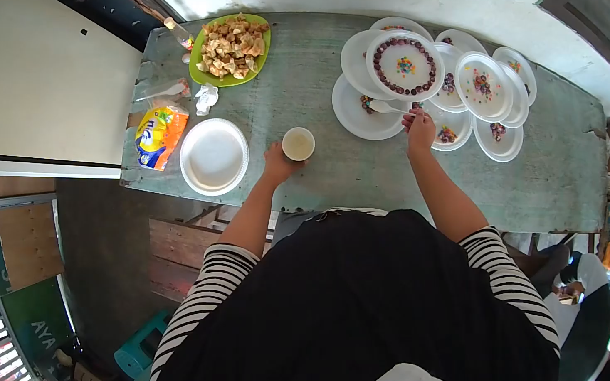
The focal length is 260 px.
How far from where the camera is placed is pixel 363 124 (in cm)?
63.9

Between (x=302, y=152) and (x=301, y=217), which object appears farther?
(x=301, y=217)

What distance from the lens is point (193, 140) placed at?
2.196 feet

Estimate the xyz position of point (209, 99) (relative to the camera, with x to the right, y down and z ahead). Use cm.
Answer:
(-26.4, -25.1, 63.8)

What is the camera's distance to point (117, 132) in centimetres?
70.0

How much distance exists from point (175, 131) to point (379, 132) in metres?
0.572

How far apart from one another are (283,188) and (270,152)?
109 mm

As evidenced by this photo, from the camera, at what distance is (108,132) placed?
68.8 centimetres

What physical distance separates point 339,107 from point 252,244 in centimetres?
41.1

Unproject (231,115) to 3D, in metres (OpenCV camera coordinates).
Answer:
(-0.204, -0.209, 0.669)

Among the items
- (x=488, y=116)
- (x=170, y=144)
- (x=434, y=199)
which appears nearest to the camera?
(x=434, y=199)

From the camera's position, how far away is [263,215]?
1.626 ft

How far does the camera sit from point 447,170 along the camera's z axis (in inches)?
25.04

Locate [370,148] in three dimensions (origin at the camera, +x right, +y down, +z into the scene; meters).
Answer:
(0.168, -0.108, 0.639)

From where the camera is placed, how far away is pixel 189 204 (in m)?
1.526

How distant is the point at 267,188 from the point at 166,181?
14.98 inches

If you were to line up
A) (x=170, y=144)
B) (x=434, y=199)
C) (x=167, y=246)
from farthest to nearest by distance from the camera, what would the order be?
(x=167, y=246) > (x=170, y=144) > (x=434, y=199)

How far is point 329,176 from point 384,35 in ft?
1.356

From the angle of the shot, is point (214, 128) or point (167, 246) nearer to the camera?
point (214, 128)

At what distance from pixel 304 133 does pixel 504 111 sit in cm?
59.7

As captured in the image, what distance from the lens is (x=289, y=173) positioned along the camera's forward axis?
1.916 feet

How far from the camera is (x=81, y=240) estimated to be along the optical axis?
5.501ft
